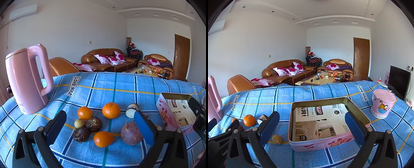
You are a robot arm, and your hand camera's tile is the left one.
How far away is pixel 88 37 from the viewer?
230.7 centimetres

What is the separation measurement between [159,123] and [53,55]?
227.9 cm

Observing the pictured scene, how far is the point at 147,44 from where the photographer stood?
3287 mm

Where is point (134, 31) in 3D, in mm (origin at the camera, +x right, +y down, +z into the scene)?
(1679, -2795, 3471)

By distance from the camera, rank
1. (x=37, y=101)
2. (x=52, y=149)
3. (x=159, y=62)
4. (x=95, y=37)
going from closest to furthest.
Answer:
(x=52, y=149)
(x=37, y=101)
(x=95, y=37)
(x=159, y=62)

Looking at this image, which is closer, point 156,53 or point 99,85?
point 99,85

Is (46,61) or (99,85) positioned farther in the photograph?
(99,85)

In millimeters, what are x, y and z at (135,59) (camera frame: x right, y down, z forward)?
(1361, -1045, 3163)

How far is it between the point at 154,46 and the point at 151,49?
215 millimetres

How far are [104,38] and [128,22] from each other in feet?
7.355

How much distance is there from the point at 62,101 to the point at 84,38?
251.2 cm

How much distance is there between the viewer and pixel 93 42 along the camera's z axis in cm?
251.1

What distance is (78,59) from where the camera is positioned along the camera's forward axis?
2.314m

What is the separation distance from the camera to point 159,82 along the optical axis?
0.281m

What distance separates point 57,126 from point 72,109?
15.6 cm

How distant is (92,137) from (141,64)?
3.303 m

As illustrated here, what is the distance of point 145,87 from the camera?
0.276 metres

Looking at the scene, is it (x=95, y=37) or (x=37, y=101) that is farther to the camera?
(x=95, y=37)

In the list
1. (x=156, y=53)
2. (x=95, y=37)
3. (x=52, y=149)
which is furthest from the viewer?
(x=156, y=53)

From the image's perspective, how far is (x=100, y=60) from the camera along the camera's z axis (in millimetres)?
2158

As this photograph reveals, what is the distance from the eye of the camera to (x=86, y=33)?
7.293ft

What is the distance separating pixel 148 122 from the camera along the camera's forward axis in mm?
72

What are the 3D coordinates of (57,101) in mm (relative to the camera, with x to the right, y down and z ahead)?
(-151, 58, 235)
